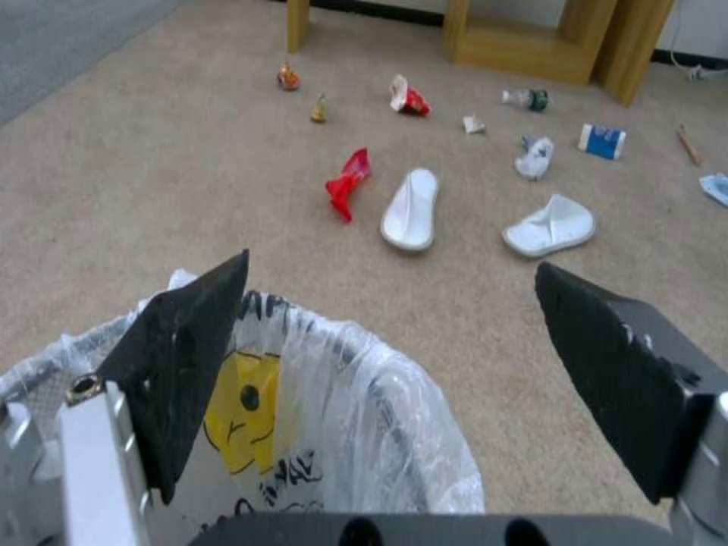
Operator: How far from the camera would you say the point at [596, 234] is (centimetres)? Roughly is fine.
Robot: about 84 cm
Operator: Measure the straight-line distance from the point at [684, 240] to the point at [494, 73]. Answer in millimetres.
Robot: about 860 mm
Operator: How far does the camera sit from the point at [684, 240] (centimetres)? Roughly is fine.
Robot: about 87 cm
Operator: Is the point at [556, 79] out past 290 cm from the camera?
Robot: no
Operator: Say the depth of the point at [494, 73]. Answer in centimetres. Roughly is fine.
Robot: about 149 cm
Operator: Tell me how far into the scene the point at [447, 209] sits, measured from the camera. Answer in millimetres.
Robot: about 840 mm
